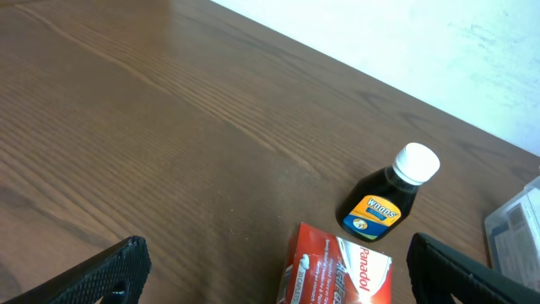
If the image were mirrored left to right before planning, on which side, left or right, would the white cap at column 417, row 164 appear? left
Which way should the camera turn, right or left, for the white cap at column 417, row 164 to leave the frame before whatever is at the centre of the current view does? left
